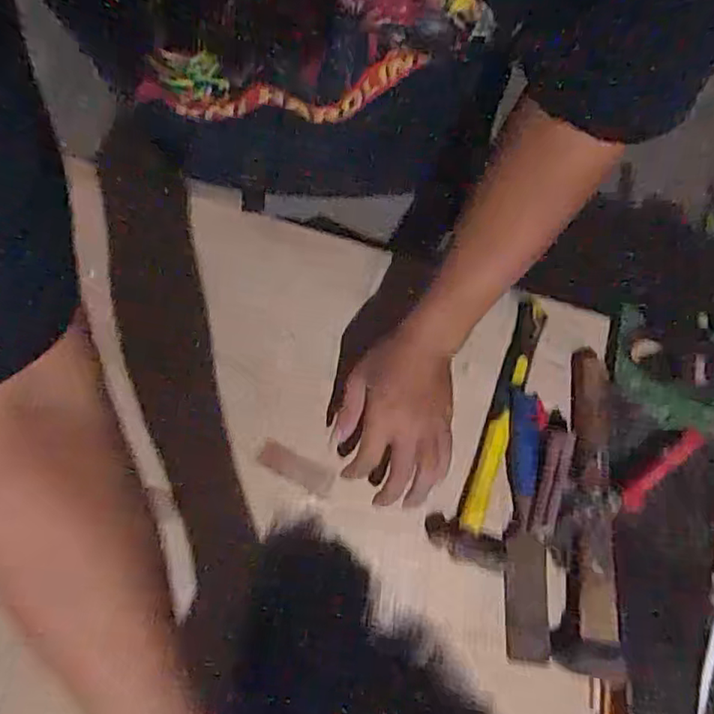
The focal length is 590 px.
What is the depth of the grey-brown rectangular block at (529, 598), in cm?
56.3
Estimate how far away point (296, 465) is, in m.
0.596
